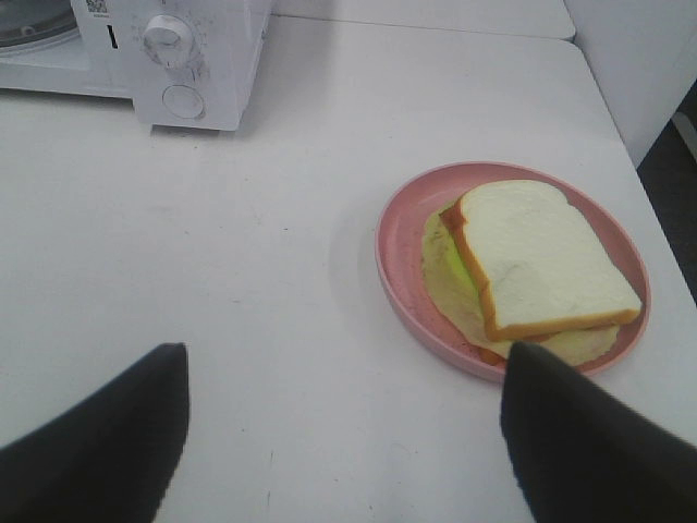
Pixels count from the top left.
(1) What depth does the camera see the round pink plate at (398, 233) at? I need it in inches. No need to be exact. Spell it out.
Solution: Eighteen inches.
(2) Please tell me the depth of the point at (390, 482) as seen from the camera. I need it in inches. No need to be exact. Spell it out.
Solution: Thirteen inches.
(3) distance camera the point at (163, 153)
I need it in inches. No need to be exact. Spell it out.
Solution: Twenty inches.
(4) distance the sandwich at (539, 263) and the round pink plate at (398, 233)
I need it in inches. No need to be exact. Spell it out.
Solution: Five inches.
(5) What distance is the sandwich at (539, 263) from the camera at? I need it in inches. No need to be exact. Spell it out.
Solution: Fifteen inches.
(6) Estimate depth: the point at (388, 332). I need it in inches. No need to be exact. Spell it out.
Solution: Sixteen inches.
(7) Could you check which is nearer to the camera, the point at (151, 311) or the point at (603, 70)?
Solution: The point at (151, 311).
